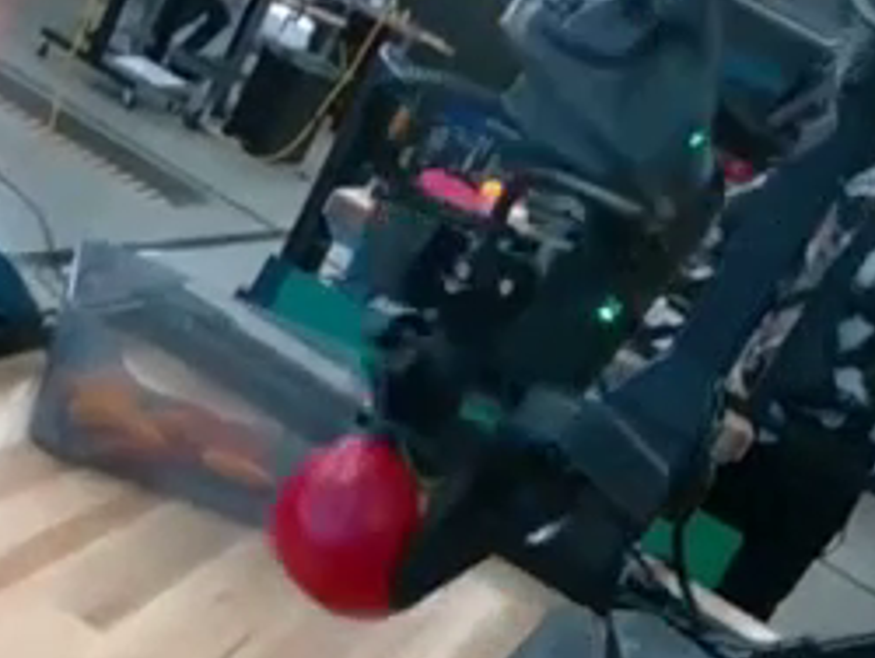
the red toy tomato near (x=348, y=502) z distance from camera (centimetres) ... 42.9
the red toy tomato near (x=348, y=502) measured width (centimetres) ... 5.2
